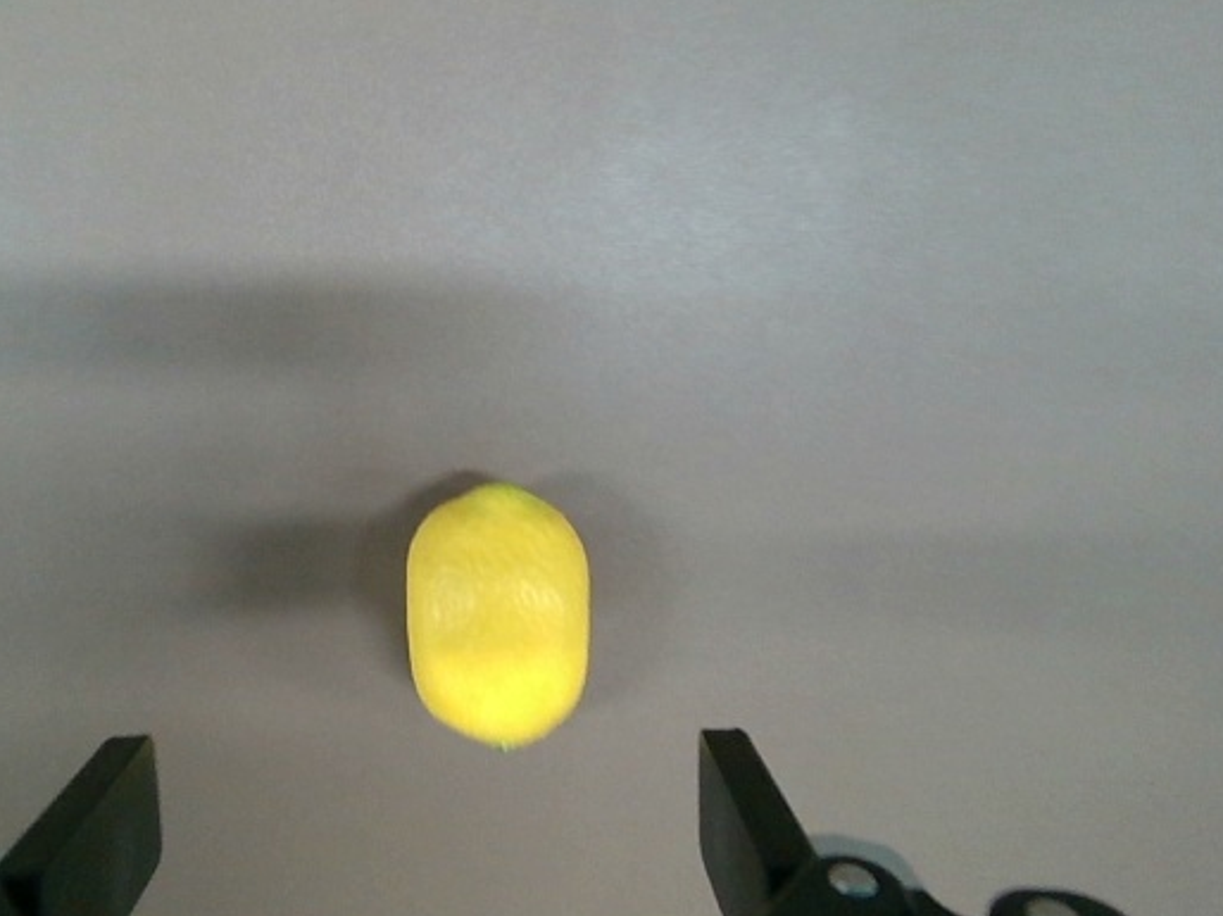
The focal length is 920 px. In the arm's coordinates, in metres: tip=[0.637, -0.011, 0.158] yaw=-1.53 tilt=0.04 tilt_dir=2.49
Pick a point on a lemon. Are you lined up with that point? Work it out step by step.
Lemon: pixel (498, 572)
Where the gripper would land: (459, 557)
Gap right in the picture ≈ 0.011 m
Gap up in the picture ≈ -0.003 m
Picture right, in the arm's axes = (cos(yaw), sin(yaw)) = (cos(-1.53), sin(-1.53)) = (0.041, -0.999)
Picture up, in the arm's axes = (-sin(yaw), cos(yaw)) = (0.999, 0.041)
Move = gap right * picture right + gap up * picture up = 0.011 * (0.041, -0.999) + (-0.003) * (0.999, 0.041) = (-0.003, -0.011) m
New position = tip + move = (0.637, -0.011) + (-0.003, -0.011) = (0.634, -0.022) m
Distance to move = sqrt((-0.003)^2 + (-0.011)^2) = 0.011 m
Lined up (within 0.02 m)? 0.011 < 0.02, so yes
